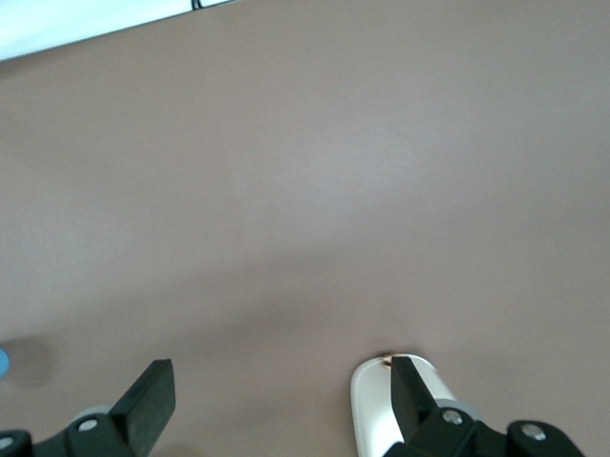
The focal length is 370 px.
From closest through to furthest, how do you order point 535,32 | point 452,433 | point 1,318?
point 452,433
point 535,32
point 1,318

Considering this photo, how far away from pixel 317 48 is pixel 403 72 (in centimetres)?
13.9

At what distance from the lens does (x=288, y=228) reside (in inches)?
23.30

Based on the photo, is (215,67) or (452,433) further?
(215,67)

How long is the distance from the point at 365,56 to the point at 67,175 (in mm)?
513

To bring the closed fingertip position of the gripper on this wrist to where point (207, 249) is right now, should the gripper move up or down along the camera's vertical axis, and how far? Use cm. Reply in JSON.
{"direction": "up", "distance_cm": 2.7}

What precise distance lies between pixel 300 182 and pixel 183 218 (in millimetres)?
197

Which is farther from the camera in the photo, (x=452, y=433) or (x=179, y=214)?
(x=179, y=214)

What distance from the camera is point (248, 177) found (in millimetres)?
587

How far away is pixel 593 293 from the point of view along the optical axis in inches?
23.25

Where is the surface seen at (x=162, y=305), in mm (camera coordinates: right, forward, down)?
(-238, 604, 124)

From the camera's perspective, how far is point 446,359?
0.603 meters

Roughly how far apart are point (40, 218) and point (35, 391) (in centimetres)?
29.4

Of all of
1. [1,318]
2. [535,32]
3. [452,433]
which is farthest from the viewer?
[1,318]

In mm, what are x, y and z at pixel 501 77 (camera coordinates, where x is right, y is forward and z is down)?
(303, 569, -238)

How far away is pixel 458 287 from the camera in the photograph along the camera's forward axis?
1.947 feet

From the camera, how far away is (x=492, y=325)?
0.597 m

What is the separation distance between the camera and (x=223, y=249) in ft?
1.954

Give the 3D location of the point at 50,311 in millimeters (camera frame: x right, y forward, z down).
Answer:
(-426, 607, 136)

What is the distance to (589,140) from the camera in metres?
0.573

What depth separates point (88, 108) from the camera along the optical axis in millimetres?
583

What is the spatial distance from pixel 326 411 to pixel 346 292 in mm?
205

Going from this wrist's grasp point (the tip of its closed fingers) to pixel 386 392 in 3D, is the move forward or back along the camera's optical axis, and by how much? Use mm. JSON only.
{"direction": "forward", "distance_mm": 347}

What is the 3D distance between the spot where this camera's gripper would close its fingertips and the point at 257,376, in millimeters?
487

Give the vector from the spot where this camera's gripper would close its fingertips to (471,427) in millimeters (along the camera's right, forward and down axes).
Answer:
(55, -64, -6)

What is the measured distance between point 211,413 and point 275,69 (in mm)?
572
